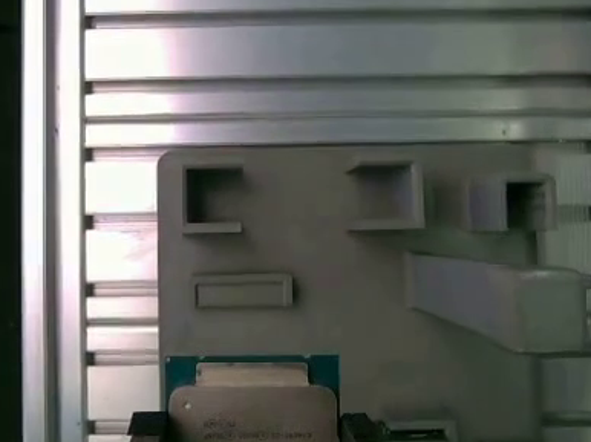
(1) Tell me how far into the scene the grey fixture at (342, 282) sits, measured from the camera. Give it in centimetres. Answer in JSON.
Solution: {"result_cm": 35.6}
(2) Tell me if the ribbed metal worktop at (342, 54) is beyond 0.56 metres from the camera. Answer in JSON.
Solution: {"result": false}
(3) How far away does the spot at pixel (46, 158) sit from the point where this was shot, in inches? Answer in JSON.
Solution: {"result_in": 13.5}
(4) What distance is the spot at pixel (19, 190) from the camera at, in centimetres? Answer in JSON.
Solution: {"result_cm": 112.5}
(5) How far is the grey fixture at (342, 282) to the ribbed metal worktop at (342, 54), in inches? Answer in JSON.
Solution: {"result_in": 5.3}
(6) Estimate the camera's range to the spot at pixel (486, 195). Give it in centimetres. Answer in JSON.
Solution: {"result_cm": 34.0}
